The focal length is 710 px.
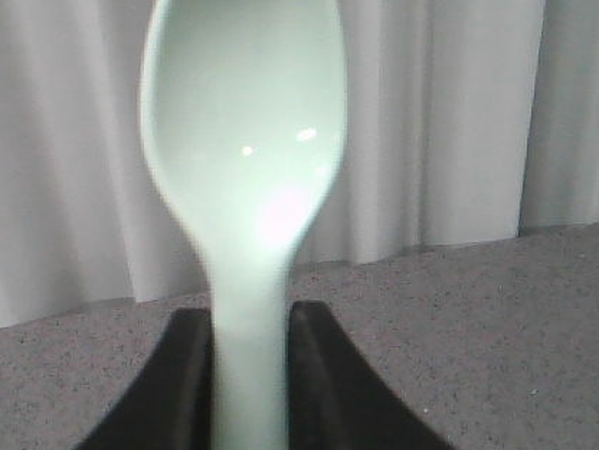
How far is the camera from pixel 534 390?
0.64 metres

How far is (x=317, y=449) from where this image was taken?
0.09 m

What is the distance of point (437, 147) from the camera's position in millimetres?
785

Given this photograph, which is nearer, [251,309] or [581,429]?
[251,309]

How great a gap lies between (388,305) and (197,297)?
200 millimetres

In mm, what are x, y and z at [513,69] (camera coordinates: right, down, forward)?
(207, -151, 707)

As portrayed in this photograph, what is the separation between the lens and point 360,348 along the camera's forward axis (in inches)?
27.30

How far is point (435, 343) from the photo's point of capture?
27.32 inches

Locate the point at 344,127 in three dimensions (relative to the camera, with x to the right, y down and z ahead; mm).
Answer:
(9, -19, 136)

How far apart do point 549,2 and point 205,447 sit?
2.287 feet

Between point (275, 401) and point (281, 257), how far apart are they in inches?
0.86

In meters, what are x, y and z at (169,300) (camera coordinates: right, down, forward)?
(-0.141, 0.082, 0.767)

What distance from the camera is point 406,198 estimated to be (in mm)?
804

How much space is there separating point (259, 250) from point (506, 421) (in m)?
0.56

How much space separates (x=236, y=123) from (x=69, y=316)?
0.68 metres

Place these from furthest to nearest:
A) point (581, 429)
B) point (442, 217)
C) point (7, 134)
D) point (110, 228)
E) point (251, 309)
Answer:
point (442, 217) > point (110, 228) > point (7, 134) > point (581, 429) > point (251, 309)

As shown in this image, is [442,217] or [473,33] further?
[442,217]

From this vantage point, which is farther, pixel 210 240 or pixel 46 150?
pixel 46 150

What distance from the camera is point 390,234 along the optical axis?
31.61 inches

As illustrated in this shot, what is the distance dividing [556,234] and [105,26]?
0.53 metres

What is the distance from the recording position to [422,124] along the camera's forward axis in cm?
77.1

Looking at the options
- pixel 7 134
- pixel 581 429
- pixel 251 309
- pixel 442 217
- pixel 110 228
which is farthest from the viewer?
pixel 442 217

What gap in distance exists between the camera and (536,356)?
0.68 metres
